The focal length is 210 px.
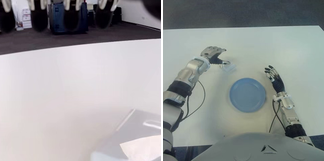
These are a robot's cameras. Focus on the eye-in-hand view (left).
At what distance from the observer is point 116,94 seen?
25.6cm

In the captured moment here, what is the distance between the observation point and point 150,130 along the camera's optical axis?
0.436 ft

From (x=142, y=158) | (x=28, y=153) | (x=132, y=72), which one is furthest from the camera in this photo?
(x=132, y=72)

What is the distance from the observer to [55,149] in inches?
6.25

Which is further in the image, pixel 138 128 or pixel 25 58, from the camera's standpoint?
pixel 25 58

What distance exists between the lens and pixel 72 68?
35.9cm

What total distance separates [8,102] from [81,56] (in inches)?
8.73

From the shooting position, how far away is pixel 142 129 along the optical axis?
13.4cm

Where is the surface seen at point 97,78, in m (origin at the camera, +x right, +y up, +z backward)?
(0.026, 0.003, -0.308)

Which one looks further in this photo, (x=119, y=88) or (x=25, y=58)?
(x=25, y=58)

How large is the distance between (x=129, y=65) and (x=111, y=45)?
16.6 cm

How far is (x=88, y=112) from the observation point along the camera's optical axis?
0.706 ft

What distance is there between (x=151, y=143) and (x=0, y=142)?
4.99 inches

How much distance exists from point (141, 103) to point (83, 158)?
11.2 centimetres

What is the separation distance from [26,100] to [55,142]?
0.091m

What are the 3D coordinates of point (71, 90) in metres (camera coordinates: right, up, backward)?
(-0.011, -0.013, -0.268)

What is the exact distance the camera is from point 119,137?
0.128 m

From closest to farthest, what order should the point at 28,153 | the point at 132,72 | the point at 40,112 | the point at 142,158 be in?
the point at 142,158
the point at 28,153
the point at 40,112
the point at 132,72

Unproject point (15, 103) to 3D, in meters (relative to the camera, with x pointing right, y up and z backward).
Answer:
(-0.077, -0.028, -0.237)

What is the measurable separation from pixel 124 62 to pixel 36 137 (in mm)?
257

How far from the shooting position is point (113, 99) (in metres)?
0.242

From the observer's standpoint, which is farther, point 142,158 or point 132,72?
point 132,72

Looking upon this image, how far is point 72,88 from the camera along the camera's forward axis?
0.911ft
